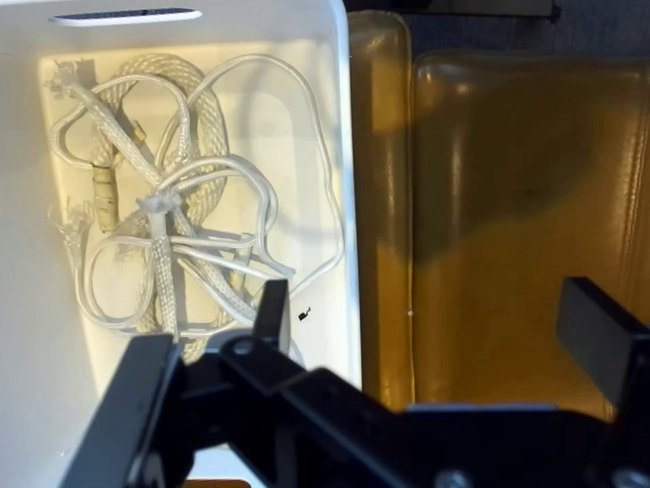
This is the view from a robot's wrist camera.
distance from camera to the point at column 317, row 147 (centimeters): 45.7
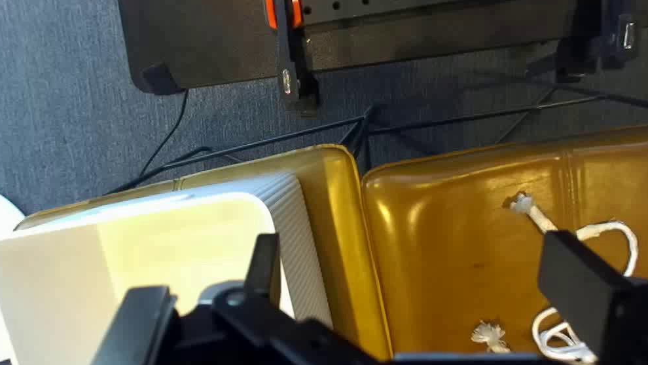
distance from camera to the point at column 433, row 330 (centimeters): 56.0
